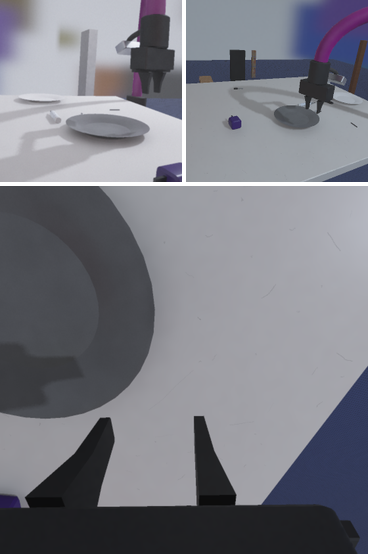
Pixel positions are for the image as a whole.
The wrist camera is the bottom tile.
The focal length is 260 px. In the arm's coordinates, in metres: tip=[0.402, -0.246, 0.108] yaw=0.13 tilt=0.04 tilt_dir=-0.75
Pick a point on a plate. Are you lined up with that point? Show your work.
Plate: at (69, 302)
Spot straight below the gripper: (162, 348)
Gap right in the picture ~ -0.062 m
Gap up in the picture ~ 0.040 m
Picture right, in the arm's axes = (cos(yaw), sin(yaw)) = (cos(0.13), sin(0.13)) = (0.992, 0.130)
Picture up, in the arm's axes = (-sin(yaw), cos(yaw)) = (-0.130, 0.992)
Move = gap right * picture right + gap up * picture up = -0.062 * (0.992, 0.130) + 0.040 * (-0.130, 0.992) = (-0.067, 0.032) m
New position = tip + move = (0.402, -0.246) + (-0.067, 0.032) = (0.335, -0.214) m
Length of the move = sqrt((-0.067)**2 + 0.032**2) = 0.074 m
Lined up (within 0.02 m)? 0.074 >= 0.02, so no
